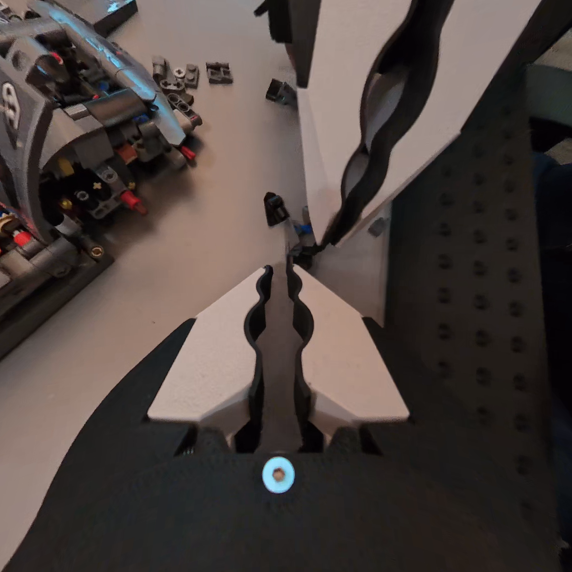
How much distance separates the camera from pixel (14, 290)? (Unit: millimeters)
Along the camera's viewing axis, pixel (14, 290) is 105 millimeters out.
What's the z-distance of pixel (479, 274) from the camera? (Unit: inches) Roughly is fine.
Measured from the camera, pixel (479, 274) is 6 inches away.
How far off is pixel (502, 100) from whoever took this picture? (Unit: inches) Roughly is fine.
Pixel (502, 100) is at a depth of 8 inches.
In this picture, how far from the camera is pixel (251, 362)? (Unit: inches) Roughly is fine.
In this image, the depth of pixel (251, 362) is roughly 3 inches.
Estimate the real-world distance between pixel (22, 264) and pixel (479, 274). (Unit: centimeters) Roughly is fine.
The segment joining pixel (22, 264) and pixel (479, 274) has a length of 24 centimeters.
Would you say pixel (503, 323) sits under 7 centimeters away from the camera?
No
